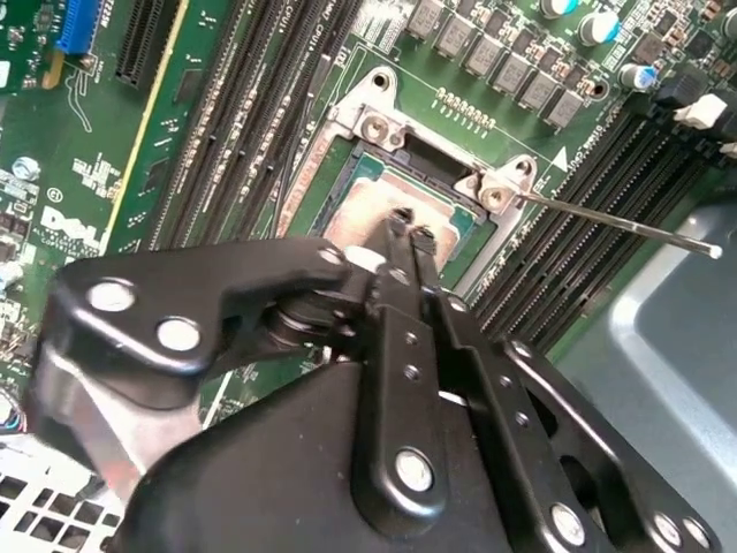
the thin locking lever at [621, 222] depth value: 11cm
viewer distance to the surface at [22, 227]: 16cm
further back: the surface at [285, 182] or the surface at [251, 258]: the surface at [285, 182]
